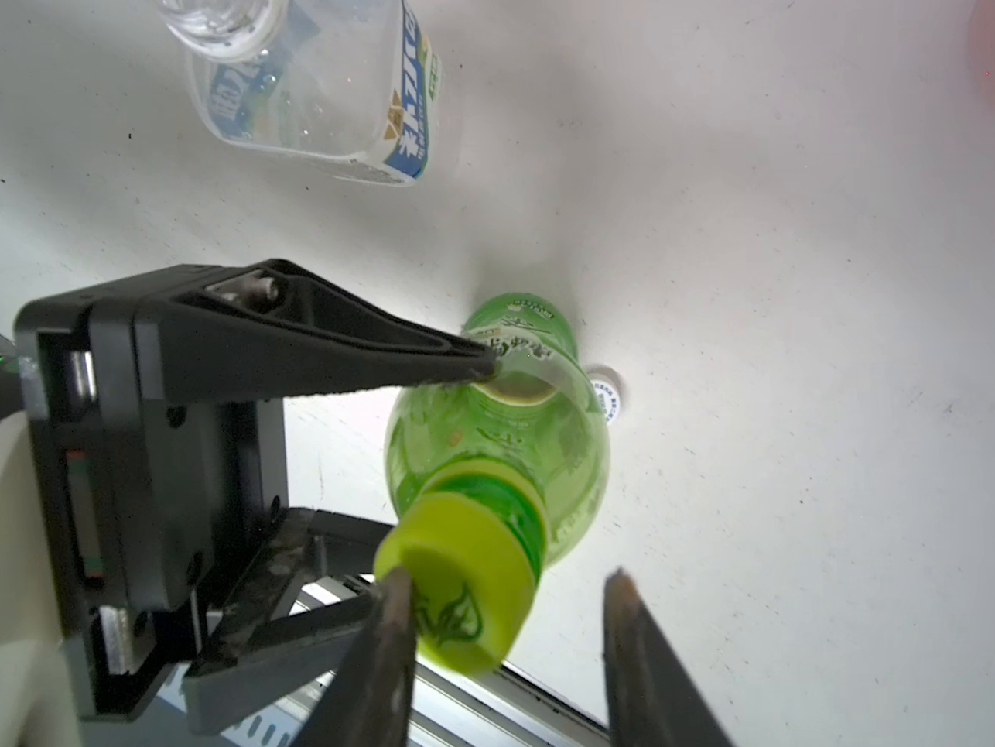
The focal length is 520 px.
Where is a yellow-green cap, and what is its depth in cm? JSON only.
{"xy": [464, 560], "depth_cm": 9.4}
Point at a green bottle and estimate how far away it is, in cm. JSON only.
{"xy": [470, 441], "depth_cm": 13.6}
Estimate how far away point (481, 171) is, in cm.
30.6
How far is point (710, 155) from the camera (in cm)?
29.6
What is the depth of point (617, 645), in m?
0.079
